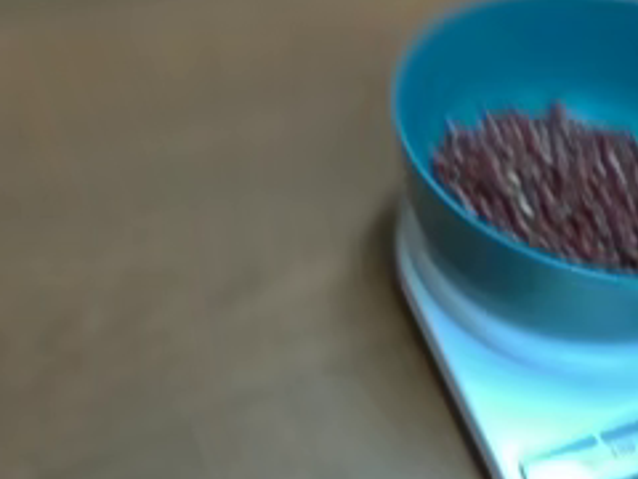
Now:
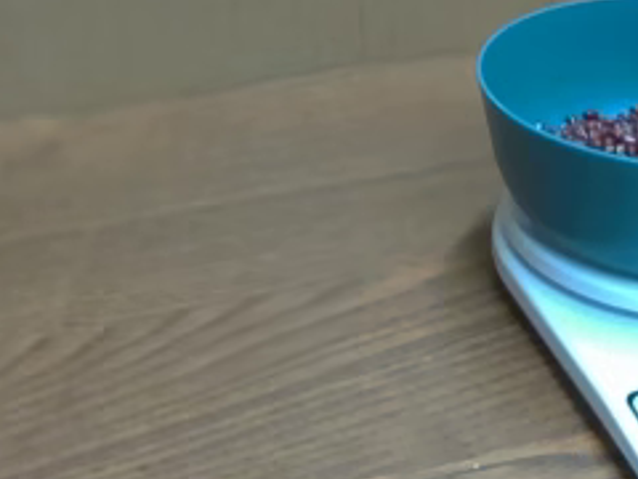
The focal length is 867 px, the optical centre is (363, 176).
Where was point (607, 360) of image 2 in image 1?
[504, 414]
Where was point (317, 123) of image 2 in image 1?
[216, 59]
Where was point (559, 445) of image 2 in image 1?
out of view
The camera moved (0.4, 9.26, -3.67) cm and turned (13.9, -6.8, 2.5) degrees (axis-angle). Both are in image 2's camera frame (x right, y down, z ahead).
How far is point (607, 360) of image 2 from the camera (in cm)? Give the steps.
Same point in image 1: (504, 414)
Lens distortion: small
With the camera's turn undone = (504, 414) rotated by (-13.9, 6.8, -2.5) degrees = (651, 663)
Shift in y = 663 - 360 = 303 px
Pixels from centre = 663 - 176 = 487 px
Depth = (focal length * move down - pixels from centre * move ahead) / shift = (867 * 9.26 - 487 * (-3.67)) / 303 = (8028.42 - (-1787.29)) / 303 = 9815.71 / 303 = 32.4 cm
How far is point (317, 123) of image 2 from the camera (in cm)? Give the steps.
Same point in image 1: (216, 59)
Lens distortion: small
With the camera's turn undone = (216, 59) rotated by (-13.9, 6.8, -2.5) degrees = (321, 275)
Shift in y = 275 - 123 = 152 px
Pixels from centre = 275 - 176 = 99 px
Depth = (focal length * move down - pixels from centre * move ahead) / shift = (867 * 9.26 - 99 * (-3.67)) / 152 = (8028.42 - (-363.33)) / 152 = 8391.75 / 152 = 55.2 cm
